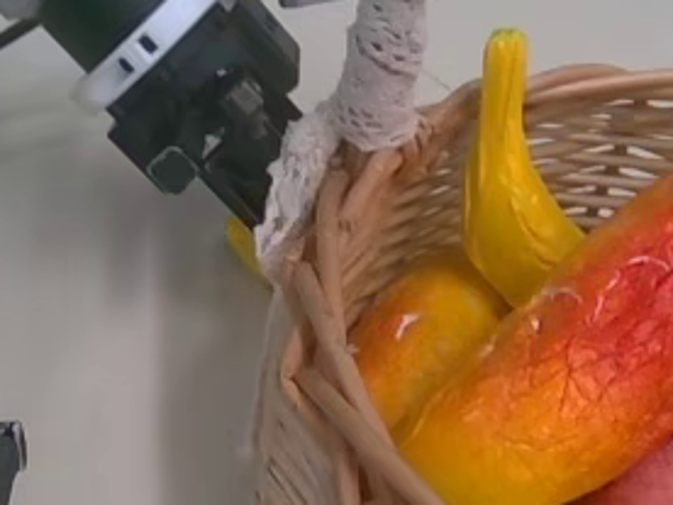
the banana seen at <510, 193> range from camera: 24 cm
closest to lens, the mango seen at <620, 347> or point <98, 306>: The mango seen at <620, 347>
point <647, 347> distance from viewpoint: 21 cm
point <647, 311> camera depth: 21 cm
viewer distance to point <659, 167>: 29 cm
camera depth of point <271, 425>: 20 cm
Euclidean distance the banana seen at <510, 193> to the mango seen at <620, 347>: 5 cm
